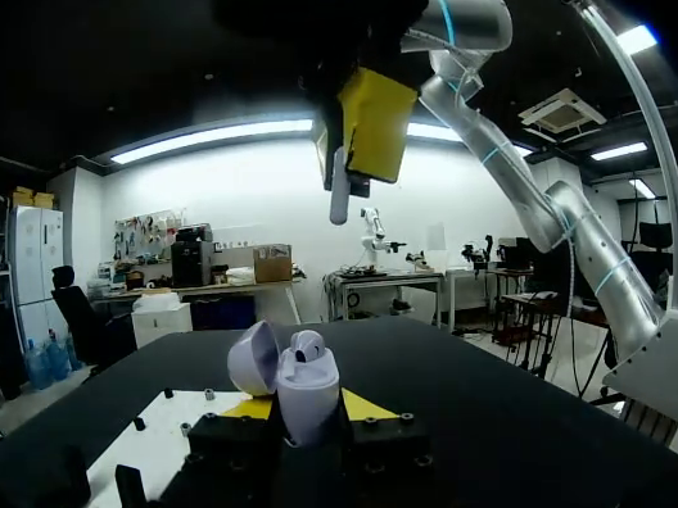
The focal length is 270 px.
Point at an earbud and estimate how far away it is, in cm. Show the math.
Position in the image: (307, 341)
Opposite edges: (291, 350), (323, 340)
Apparent size = √((323 − 291)² + (350 − 340)²) = 34 px
Real size ≈ 1.4 cm
Depth = focal length × real size / apparent size = 270 × 1.4 / 34 = 11.1 cm
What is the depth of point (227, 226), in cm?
303.7
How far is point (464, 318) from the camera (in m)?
3.249
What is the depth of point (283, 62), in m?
2.226
